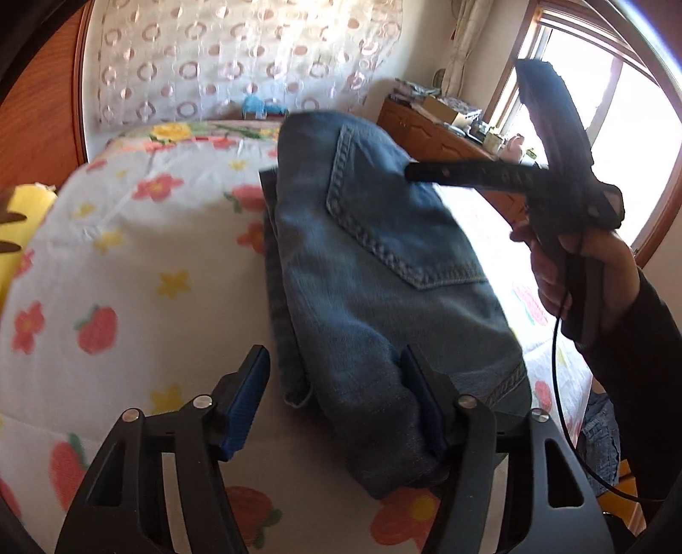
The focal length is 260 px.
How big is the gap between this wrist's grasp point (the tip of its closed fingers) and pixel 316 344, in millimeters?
26

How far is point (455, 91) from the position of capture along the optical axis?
1462mm

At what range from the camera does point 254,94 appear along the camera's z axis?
143.7 cm

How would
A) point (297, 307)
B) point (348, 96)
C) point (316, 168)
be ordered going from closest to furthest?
point (297, 307), point (316, 168), point (348, 96)

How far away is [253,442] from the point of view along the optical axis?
0.106 meters

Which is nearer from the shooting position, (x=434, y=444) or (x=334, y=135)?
(x=434, y=444)

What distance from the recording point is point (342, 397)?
9.4 centimetres

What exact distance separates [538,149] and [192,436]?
6.315ft

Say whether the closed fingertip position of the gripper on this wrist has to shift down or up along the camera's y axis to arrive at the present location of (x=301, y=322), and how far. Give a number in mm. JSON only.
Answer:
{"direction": "up", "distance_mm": 19}

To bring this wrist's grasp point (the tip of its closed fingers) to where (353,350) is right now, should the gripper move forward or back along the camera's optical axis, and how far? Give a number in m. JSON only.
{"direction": "back", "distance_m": 0.024}

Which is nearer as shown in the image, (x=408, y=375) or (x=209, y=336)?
(x=408, y=375)

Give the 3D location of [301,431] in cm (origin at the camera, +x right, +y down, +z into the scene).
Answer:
(-1.6, 7.1, 11.6)

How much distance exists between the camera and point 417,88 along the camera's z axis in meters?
1.472

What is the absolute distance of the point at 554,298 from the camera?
148 millimetres

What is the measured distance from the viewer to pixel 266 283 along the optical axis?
0.550 ft

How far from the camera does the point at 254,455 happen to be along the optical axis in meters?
0.102

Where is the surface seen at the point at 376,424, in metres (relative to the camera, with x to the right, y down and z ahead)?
(0.015, 0.050, 0.086)

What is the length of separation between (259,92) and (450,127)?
131.9cm

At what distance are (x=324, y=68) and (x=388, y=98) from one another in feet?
1.972

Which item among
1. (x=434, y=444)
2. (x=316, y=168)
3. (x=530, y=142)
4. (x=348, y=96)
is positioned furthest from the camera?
(x=348, y=96)

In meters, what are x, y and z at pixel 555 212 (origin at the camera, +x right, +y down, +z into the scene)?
(0.144, -0.049, 0.122)

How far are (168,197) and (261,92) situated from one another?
182.9 cm

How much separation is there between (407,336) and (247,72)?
6.531ft

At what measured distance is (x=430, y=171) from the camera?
17.0cm

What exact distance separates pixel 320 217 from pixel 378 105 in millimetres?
2202

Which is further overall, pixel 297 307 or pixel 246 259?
pixel 246 259

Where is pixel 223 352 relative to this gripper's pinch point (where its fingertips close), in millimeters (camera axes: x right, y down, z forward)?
(-60, 1, 1)
